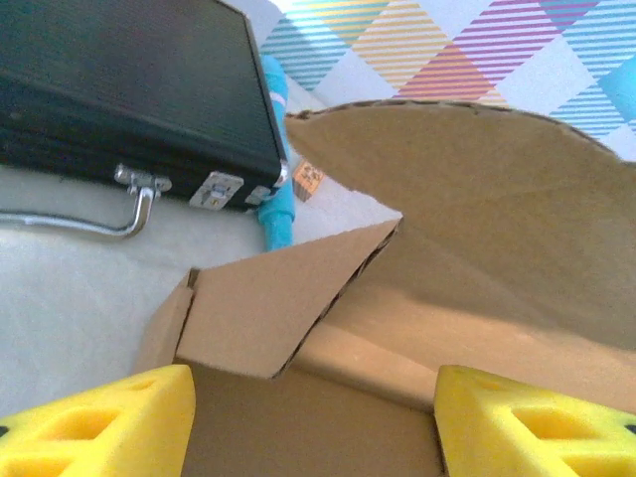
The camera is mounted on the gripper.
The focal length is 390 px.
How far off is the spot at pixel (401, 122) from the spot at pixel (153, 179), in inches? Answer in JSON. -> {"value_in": 8.7}
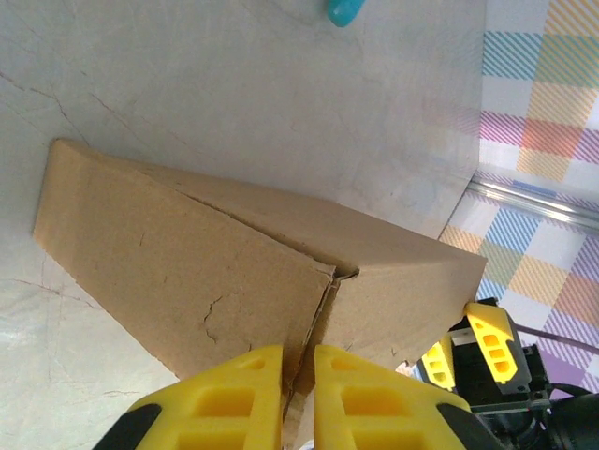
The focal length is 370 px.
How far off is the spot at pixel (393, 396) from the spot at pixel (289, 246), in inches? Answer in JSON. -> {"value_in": 1.7}
